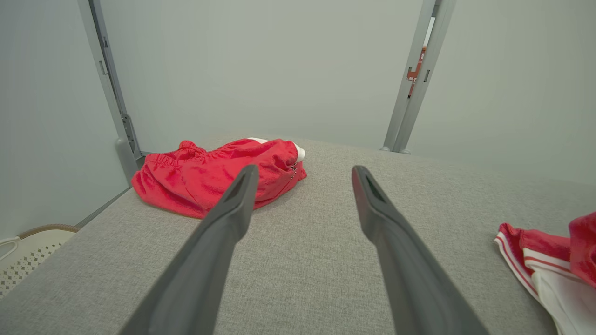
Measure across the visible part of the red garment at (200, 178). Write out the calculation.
Physical span ~ 24.8 cm
Edges: (131, 181), (306, 175)
Span in the image = sqrt((306 - 131)**2 + (181 - 175)**2) = 175 px
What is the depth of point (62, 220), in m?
0.546
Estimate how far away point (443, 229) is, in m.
0.273
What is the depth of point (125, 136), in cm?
69.5
